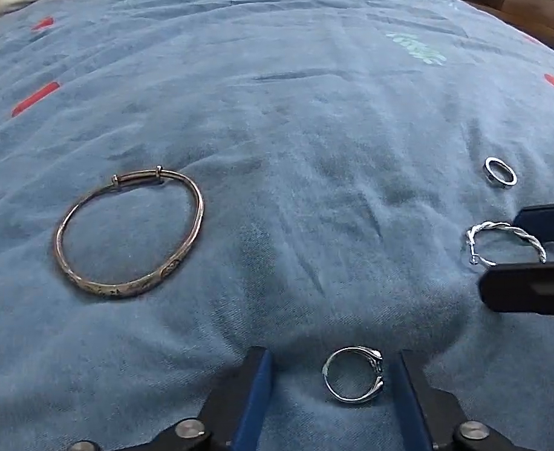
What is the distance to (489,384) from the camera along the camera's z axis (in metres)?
0.099

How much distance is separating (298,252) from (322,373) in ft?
0.152

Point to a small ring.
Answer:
(354, 376)

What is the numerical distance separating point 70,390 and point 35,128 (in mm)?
184

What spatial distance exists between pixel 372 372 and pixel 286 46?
0.268m

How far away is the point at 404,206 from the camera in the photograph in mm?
153

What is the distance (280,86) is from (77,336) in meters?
0.183

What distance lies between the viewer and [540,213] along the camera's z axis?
0.139m

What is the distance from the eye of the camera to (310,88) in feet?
0.743

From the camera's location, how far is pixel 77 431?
8.9cm

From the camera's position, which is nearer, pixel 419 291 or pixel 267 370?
pixel 267 370

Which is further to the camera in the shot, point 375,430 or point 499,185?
point 499,185

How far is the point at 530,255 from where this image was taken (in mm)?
136

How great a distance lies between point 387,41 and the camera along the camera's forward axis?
0.327 m

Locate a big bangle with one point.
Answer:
(130,235)

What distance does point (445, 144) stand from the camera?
19.0 cm

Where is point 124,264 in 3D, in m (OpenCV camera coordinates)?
(-0.058, 0.014, 0.133)

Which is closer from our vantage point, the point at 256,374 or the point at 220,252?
the point at 256,374

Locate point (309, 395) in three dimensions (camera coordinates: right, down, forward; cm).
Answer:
(0.9, 4.9, 10.0)

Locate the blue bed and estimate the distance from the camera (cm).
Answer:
(299, 105), 21.0 cm
